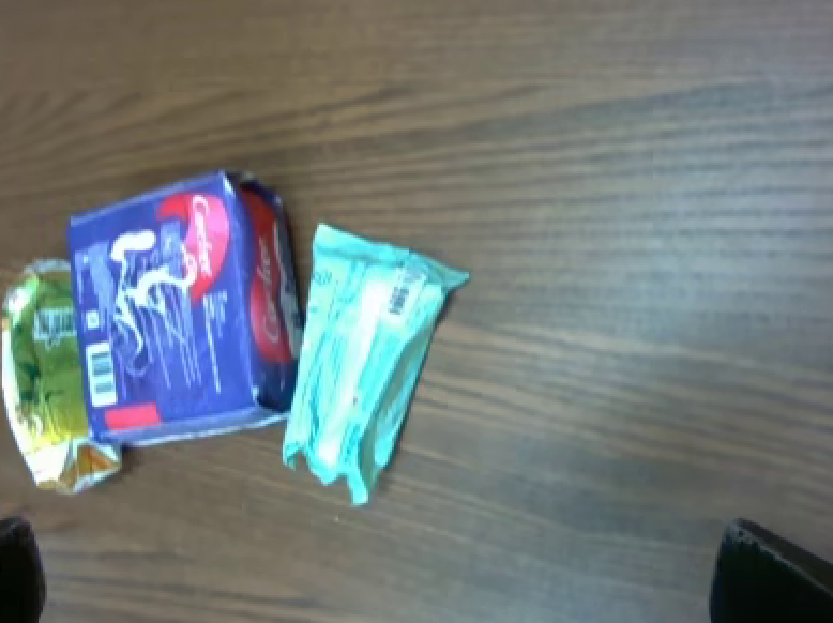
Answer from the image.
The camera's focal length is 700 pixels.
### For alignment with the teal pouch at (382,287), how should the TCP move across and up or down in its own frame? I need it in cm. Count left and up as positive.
(-0.3, -6.7)

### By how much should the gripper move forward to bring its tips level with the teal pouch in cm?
24.9

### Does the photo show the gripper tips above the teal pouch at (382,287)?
no

